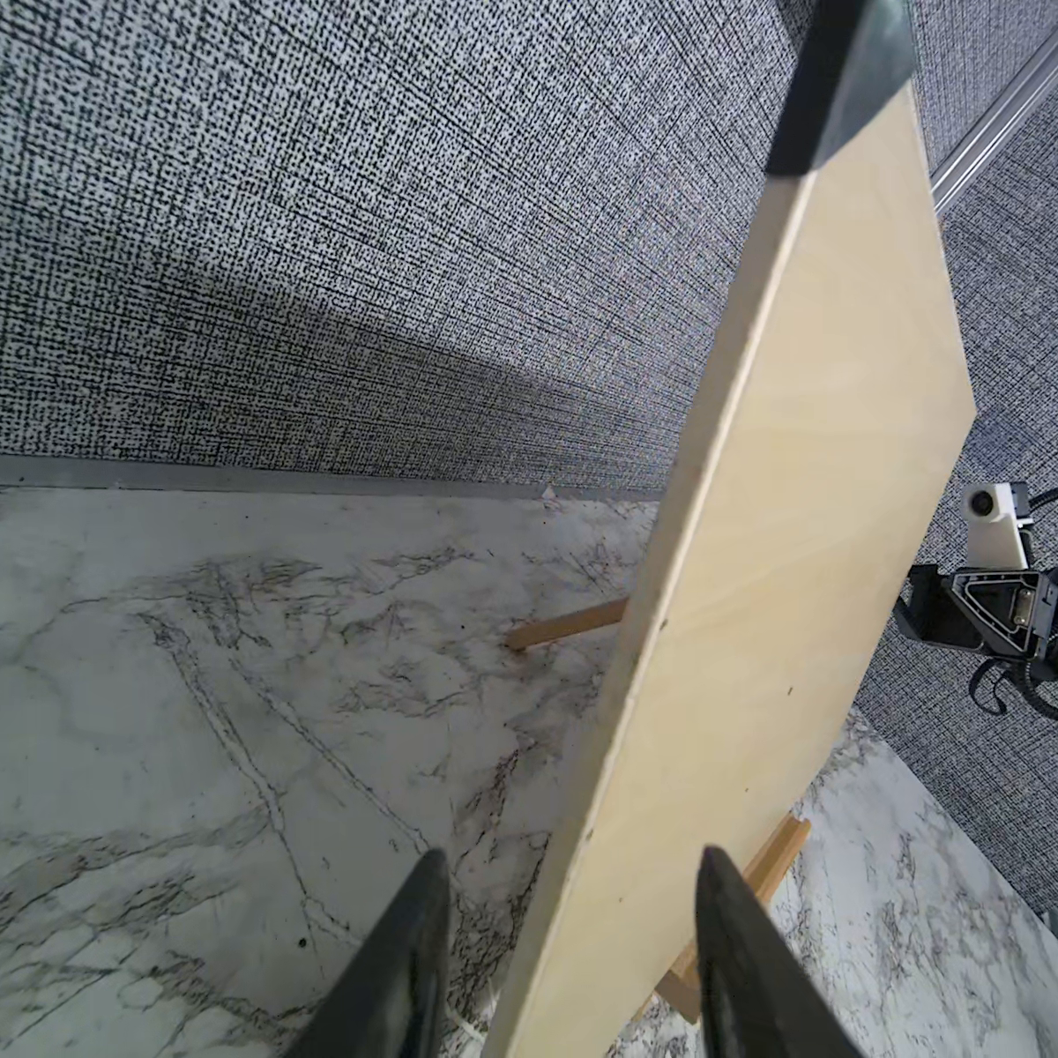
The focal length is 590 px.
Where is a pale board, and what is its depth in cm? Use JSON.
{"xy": [830, 416], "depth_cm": 15.9}
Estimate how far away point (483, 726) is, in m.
0.372
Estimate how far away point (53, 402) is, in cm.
32.0
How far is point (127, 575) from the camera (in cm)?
29.5
